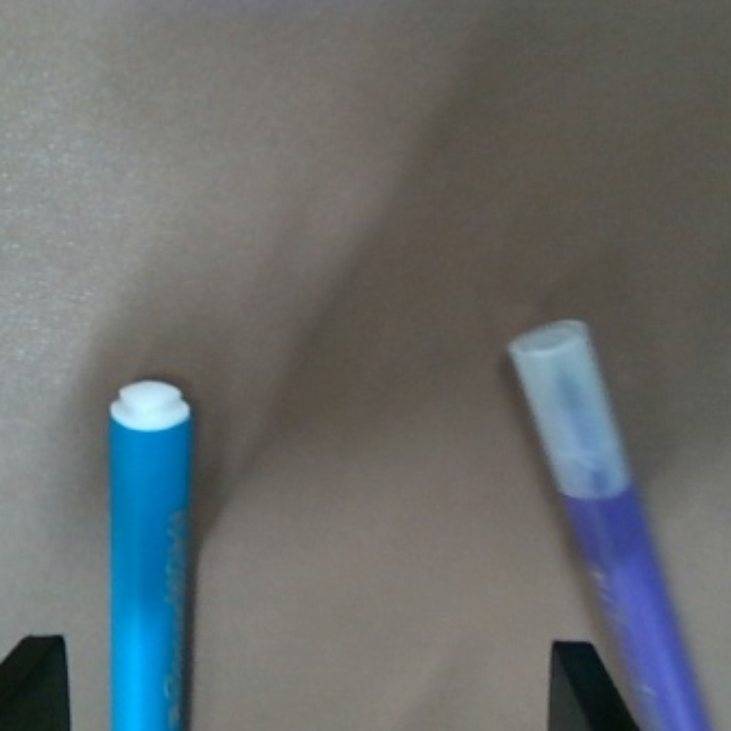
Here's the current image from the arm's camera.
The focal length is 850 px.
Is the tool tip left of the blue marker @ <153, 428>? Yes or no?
no

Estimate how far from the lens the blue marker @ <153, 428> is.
16.6 centimeters

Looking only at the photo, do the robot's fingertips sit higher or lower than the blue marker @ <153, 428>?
lower

